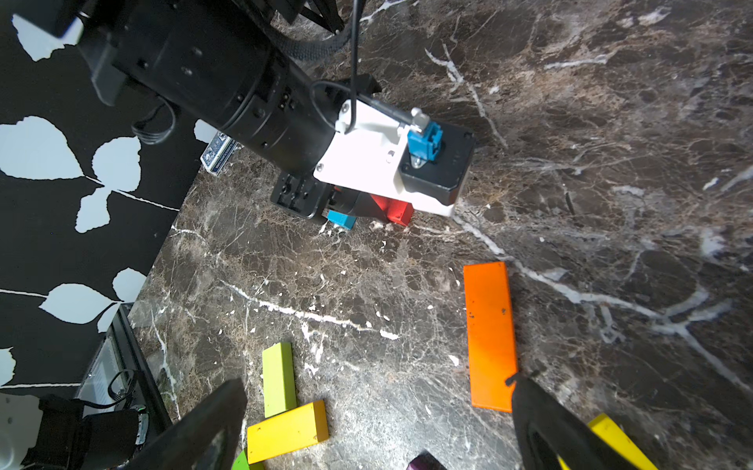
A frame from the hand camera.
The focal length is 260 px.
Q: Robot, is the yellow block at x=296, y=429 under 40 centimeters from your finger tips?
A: Yep
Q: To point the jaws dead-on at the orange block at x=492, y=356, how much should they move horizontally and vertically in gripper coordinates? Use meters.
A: Right: 0.078 meters and down: 0.053 meters
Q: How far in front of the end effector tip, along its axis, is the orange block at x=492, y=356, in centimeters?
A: Around 6.2 centimeters
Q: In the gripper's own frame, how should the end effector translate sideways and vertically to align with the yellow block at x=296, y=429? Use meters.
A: Left: 0.069 meters and down: 0.157 meters
